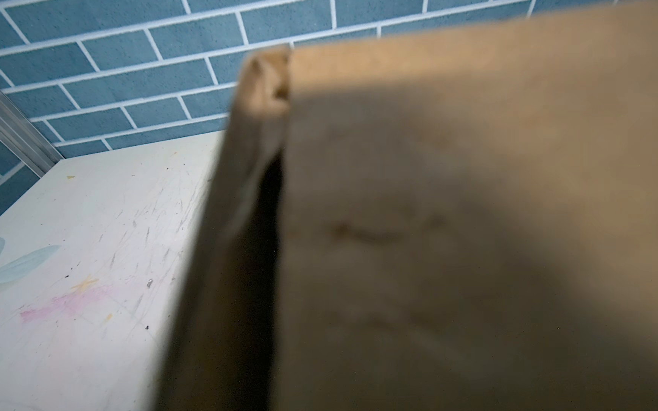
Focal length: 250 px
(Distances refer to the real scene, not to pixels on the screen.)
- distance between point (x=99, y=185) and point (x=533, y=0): 64.7 centimeters
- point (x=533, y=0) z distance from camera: 37.9 centimeters
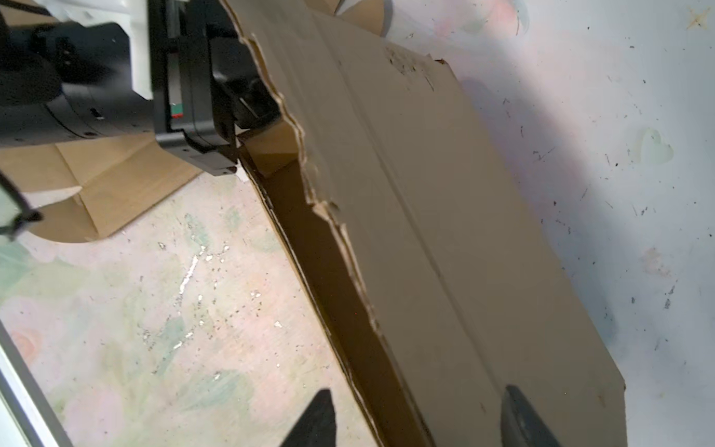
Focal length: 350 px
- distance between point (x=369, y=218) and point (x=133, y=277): 30.7 centimeters
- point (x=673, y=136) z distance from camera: 29.2 centimeters
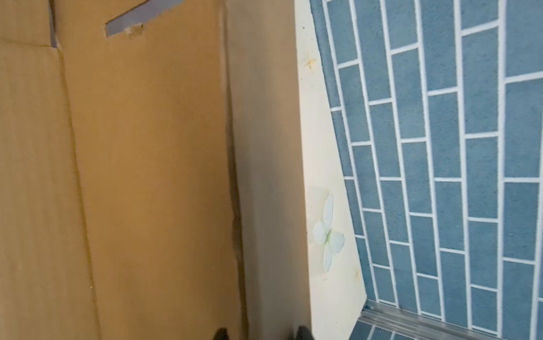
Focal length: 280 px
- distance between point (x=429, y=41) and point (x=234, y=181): 41.2 centimeters
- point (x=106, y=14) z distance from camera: 14.7 centimeters
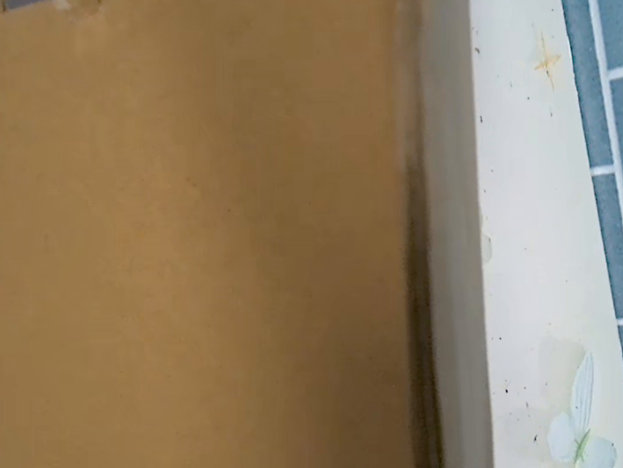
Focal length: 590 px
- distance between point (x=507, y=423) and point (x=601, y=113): 24.2 centimeters
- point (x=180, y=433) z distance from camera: 13.2 centimeters
